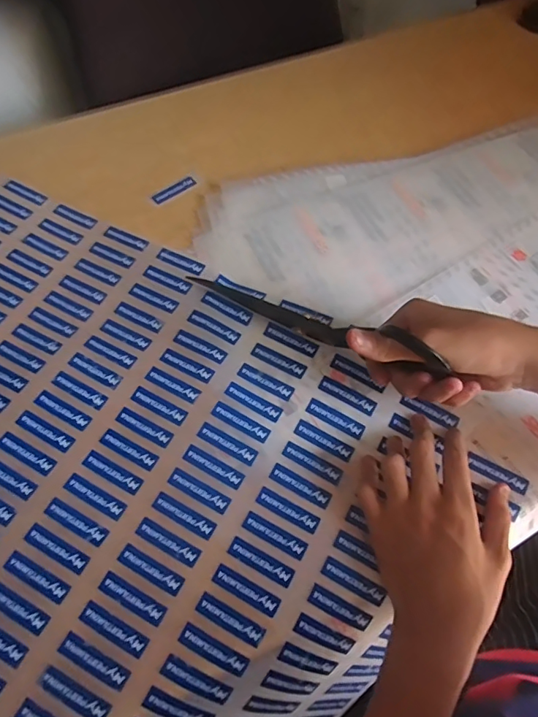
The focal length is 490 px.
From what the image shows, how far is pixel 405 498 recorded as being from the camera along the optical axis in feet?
1.116

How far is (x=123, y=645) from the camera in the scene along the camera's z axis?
0.322 m

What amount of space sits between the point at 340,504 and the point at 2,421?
274mm

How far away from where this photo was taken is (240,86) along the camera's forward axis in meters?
0.584

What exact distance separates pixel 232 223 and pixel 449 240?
8.38 inches

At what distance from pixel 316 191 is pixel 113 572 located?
39.0 centimetres

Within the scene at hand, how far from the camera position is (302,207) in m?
0.488

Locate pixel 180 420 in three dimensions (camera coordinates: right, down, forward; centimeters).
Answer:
(-7.1, 5.0, 39.2)

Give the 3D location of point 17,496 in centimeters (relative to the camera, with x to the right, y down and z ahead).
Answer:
(-18.6, 10.2, 36.0)

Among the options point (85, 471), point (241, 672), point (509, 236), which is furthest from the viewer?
point (509, 236)

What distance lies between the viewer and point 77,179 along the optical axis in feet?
1.680

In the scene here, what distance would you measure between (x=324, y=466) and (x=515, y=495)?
0.150 meters

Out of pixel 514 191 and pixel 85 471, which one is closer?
pixel 85 471

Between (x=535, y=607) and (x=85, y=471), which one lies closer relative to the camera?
(x=85, y=471)

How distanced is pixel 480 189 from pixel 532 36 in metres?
0.311

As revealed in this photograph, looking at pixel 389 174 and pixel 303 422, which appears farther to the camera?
pixel 389 174

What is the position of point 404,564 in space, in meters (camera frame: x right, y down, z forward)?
(0.093, 0.140, 0.331)

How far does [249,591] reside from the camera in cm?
34.1

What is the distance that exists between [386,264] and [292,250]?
0.090 m

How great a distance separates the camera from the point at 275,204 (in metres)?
0.489

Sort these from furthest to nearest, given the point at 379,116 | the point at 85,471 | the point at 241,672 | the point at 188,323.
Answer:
1. the point at 379,116
2. the point at 188,323
3. the point at 85,471
4. the point at 241,672

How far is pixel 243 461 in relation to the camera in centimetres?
38.1

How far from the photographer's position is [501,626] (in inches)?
19.85
